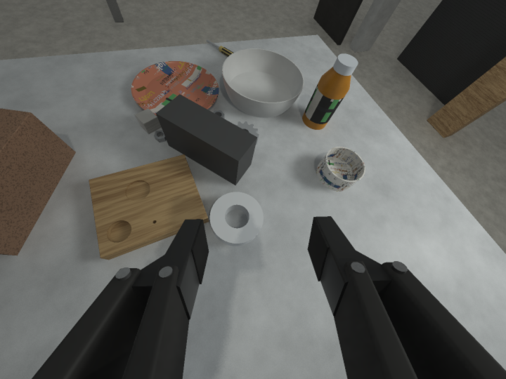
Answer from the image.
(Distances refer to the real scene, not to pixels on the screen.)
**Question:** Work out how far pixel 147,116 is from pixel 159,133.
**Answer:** 0.03 m

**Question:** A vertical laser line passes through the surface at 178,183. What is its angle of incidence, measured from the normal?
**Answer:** 0°

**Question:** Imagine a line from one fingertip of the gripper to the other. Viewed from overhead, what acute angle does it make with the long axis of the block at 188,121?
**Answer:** 32°

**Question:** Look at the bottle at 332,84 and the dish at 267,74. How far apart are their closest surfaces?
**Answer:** 0.02 m

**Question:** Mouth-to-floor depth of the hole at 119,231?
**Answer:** 0.01 m

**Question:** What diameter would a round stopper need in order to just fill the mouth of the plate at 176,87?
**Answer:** 0.14 m

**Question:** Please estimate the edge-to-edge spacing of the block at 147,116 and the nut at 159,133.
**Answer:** 0.01 m

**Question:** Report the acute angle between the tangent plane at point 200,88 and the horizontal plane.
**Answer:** 0°

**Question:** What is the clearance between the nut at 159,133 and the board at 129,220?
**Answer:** 0.05 m

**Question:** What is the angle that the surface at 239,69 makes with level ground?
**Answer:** 69°

